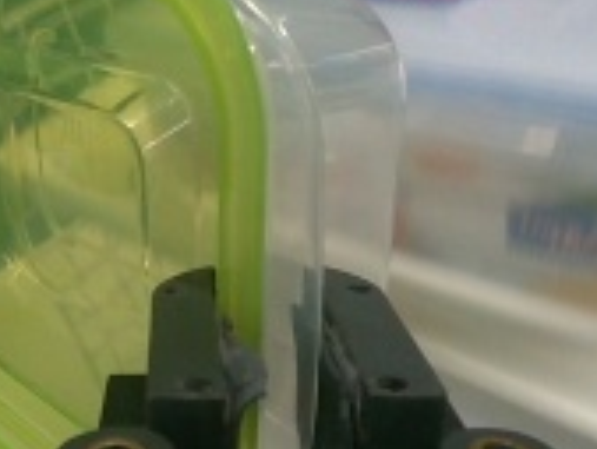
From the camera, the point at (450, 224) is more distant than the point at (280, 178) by 12 centimetres.
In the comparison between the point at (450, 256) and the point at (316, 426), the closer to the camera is the point at (316, 426).
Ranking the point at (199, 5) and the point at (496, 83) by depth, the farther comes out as the point at (496, 83).
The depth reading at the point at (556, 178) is 18 centimetres.
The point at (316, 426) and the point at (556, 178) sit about 12 centimetres from each other.
